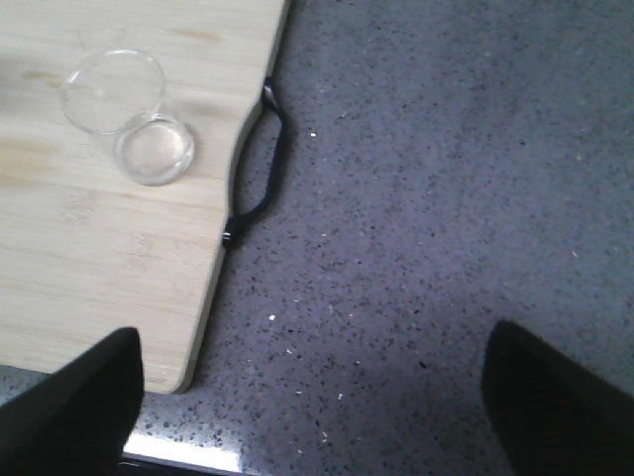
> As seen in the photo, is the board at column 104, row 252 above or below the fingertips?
above
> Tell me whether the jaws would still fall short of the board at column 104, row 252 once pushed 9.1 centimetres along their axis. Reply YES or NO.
YES
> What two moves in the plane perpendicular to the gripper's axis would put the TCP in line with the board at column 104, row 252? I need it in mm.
116 millimetres left, then 35 millimetres down
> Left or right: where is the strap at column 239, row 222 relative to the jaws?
left
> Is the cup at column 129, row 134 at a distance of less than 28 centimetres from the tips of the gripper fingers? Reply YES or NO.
YES
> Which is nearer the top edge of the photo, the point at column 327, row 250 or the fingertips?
the point at column 327, row 250
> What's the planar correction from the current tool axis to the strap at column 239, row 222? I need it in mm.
44 millimetres left, then 23 millimetres down
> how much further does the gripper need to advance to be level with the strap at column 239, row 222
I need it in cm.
about 16.0 centimetres
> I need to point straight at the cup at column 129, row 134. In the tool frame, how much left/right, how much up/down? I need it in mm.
93 millimetres left, then 29 millimetres up
